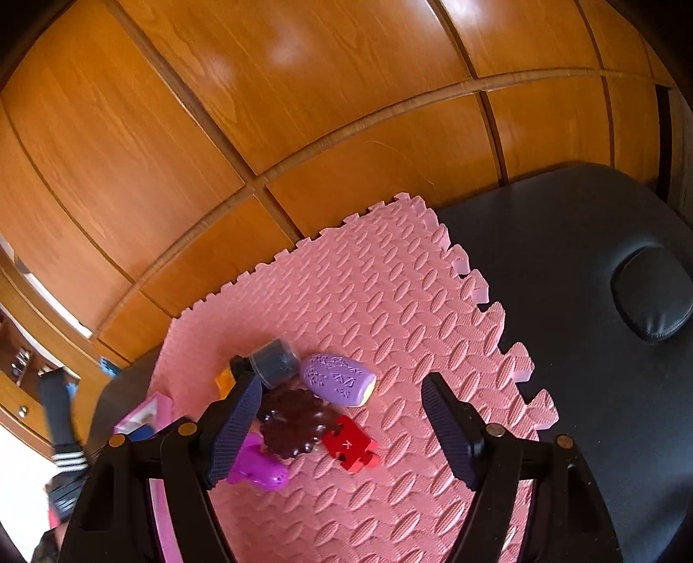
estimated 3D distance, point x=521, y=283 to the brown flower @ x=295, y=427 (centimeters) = 24.3
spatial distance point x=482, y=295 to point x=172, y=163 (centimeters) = 47.0
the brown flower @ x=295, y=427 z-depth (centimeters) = 19.4
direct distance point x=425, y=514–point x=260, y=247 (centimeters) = 45.6
